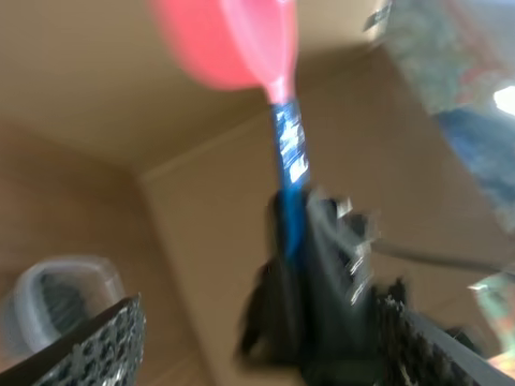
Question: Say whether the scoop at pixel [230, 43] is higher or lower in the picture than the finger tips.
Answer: higher

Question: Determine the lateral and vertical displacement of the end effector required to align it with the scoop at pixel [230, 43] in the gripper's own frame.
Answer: left 0.014 m and up 0.066 m

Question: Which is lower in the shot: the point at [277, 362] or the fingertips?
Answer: the point at [277, 362]

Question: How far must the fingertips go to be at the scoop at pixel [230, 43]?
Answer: 0.100 m

